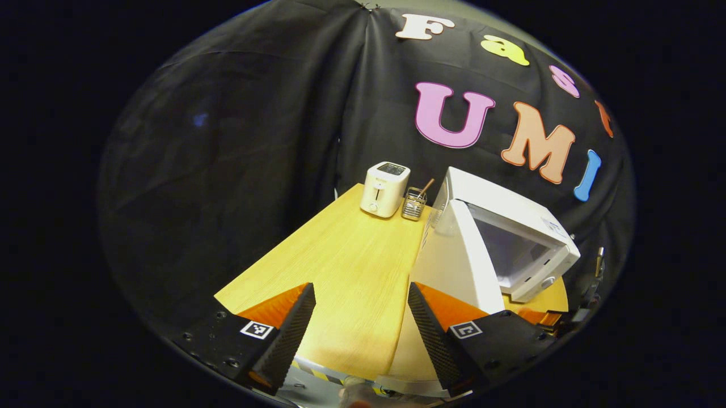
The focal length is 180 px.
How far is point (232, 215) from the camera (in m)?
0.428
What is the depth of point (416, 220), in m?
0.669
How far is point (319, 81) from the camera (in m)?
0.530
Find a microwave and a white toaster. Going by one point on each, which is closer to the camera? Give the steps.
Microwave: pixel (511, 226), depth ≈ 25.5 cm
White toaster: pixel (384, 189), depth ≈ 57.6 cm
Comparison: 25.5 < 57.6
Closer to the camera: microwave
